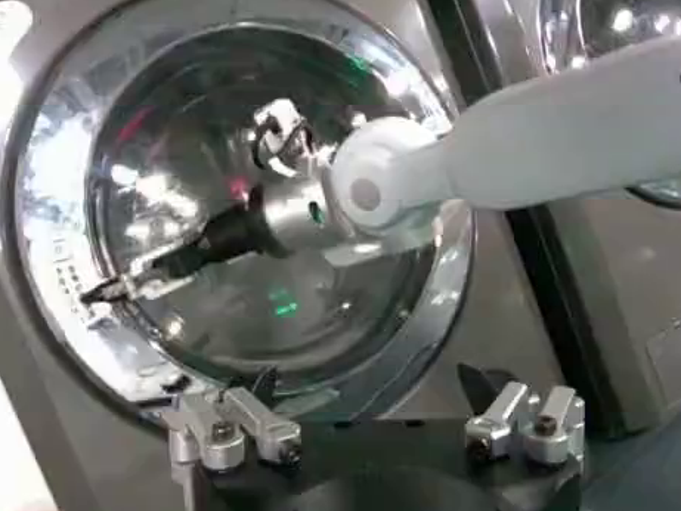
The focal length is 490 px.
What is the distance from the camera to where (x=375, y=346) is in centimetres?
58.5

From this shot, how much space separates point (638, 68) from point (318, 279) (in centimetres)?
40.1

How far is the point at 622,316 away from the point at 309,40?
620mm

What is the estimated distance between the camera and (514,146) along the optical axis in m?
0.33

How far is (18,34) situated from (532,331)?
754 mm

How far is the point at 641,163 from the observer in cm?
30.7

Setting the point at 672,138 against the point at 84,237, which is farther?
the point at 84,237

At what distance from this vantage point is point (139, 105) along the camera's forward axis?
0.53 metres

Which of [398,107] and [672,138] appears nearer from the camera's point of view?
[672,138]

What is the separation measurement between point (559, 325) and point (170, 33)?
2.295 ft

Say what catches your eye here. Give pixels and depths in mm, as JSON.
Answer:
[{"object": "dryer door", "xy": [201, 149], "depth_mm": 573}]

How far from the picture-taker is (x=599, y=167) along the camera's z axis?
1.039ft

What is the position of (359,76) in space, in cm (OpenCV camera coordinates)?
(2.4, -22.4, 61.3)

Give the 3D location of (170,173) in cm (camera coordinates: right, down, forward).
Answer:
(-19.3, -9.3, 55.9)

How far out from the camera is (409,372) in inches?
23.54

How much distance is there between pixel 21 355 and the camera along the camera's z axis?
1.588 ft

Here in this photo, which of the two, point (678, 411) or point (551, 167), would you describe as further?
point (678, 411)

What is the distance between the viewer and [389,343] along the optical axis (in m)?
0.59
